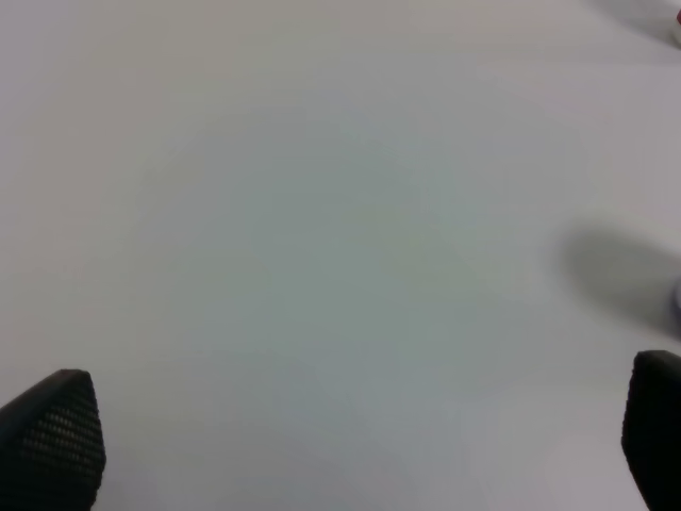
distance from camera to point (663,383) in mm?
106
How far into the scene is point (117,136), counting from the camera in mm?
465
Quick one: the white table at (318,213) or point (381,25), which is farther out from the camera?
point (381,25)
